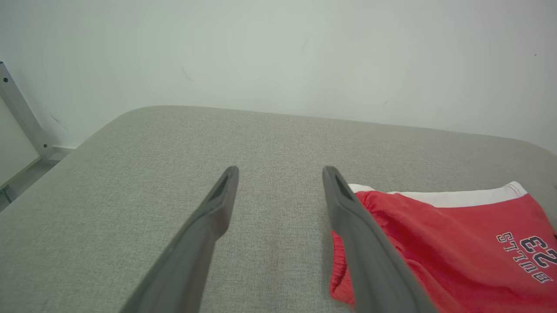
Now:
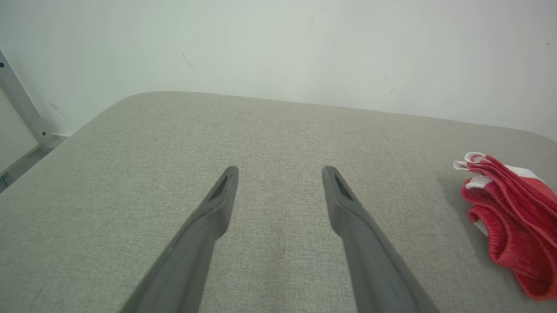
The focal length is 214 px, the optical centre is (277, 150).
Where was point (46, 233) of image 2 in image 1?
[50, 248]
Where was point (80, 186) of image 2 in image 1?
[83, 201]
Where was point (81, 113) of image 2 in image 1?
[82, 125]
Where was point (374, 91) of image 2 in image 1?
[368, 102]
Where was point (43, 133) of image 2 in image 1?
[44, 145]
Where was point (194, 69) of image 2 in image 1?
[193, 83]
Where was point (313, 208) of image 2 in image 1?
[305, 221]
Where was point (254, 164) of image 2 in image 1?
[249, 178]
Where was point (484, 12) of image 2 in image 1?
[472, 26]
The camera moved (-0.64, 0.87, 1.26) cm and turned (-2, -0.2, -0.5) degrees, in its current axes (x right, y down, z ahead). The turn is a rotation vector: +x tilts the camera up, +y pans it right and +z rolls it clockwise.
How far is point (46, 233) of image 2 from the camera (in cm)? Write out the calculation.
Same point in image 1: (50, 248)
Lens distortion: too large to triangulate
Estimated depth: about 17.9 cm
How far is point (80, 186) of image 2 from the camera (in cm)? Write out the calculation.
Same point in image 1: (83, 201)
Lens distortion: too large to triangulate
Estimated depth: about 22.1 cm
